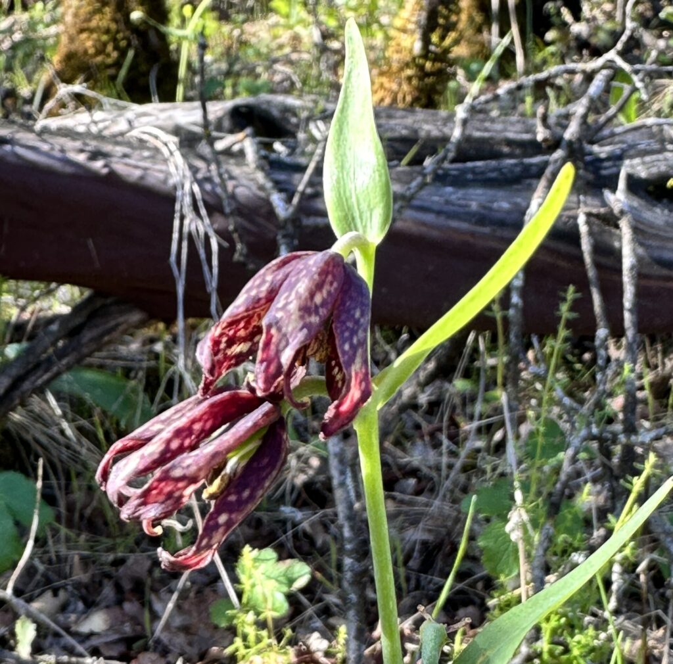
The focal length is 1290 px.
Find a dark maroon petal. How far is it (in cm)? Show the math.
Location: (348, 354)
Endpoints: (342, 427), (355, 271)
Apparent size = sqrt((355 - 342)^2 + (427 - 271)^2) = 157 px
True size: about 3.2 cm
Depth = focal length * true size / apparent size = 1290 * 3.2 / 157 = 26.3 cm
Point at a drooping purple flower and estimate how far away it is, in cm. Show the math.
Location: (196, 467)
Endpoints: (120, 511), (280, 417)
Apparent size = sqrt((280 - 120)^2 + (511 - 417)^2) = 186 px
True size: about 3.9 cm
Depth = focal length * true size / apparent size = 1290 * 3.9 / 186 = 27.0 cm
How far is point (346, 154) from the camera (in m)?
0.298
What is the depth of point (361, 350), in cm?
26.2
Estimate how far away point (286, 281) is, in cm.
26.4
